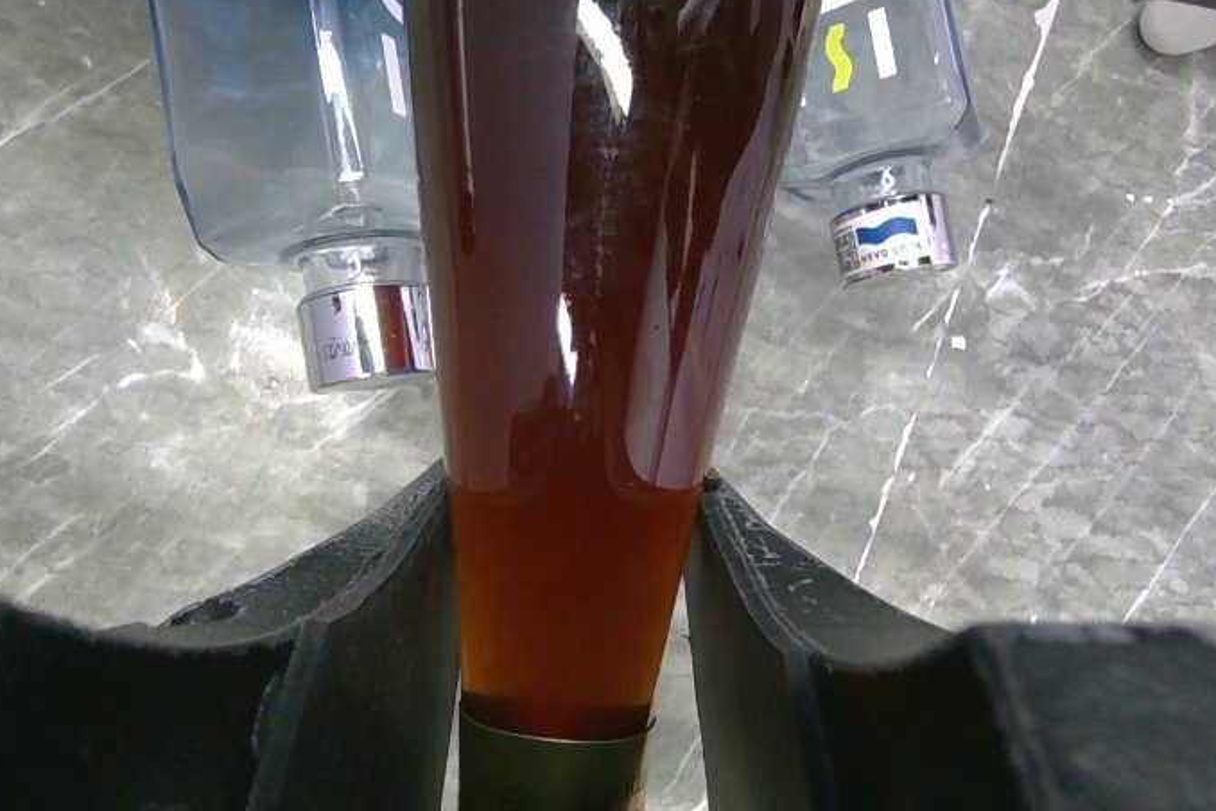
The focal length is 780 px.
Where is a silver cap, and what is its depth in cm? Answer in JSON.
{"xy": [368, 334], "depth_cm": 18.0}
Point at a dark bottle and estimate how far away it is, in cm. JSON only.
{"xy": [610, 58], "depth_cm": 9.8}
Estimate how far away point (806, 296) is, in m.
0.304
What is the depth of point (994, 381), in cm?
32.3
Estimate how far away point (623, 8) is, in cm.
9.6
